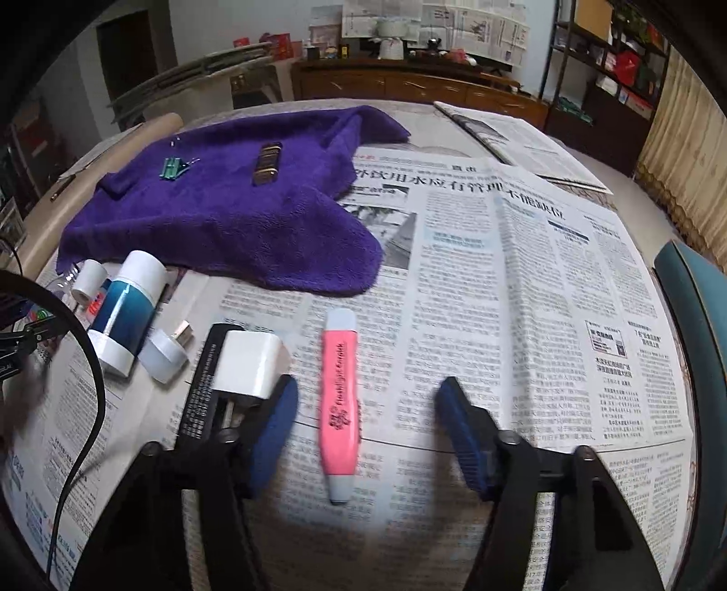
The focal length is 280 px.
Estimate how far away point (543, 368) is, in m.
0.125
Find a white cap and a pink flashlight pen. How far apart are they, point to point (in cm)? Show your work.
White cap: at (339, 485), depth ≈ 9.5 cm
Pink flashlight pen: at (339, 436), depth ≈ 10.3 cm
Offset in the image plane ≈ 1.9 cm
Depth offset = 10.3 - 9.5 = 0.8 cm
Total distance = sqrt(offset in the image plane^2 + depth offset^2) = sqrt(1.9^2 + 0.8^2) = 2.1 cm
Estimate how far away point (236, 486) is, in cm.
5.6
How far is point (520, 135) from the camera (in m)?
0.334
